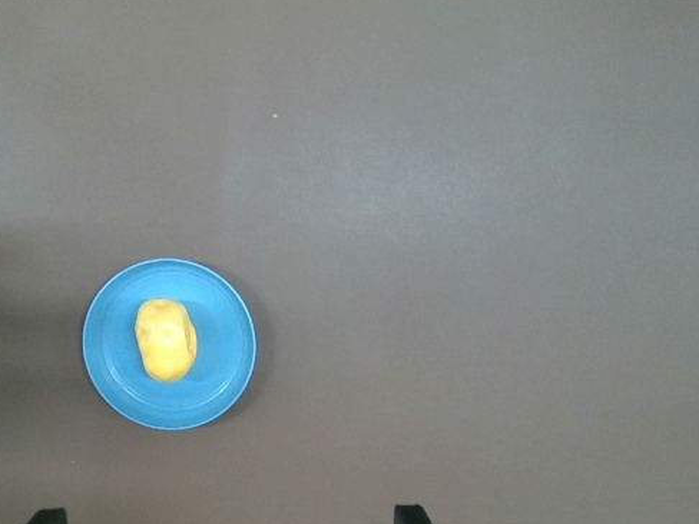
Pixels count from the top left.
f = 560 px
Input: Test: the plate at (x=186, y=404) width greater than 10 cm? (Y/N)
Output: Y
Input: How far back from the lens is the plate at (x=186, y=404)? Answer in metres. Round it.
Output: It's about 0.65 m away.
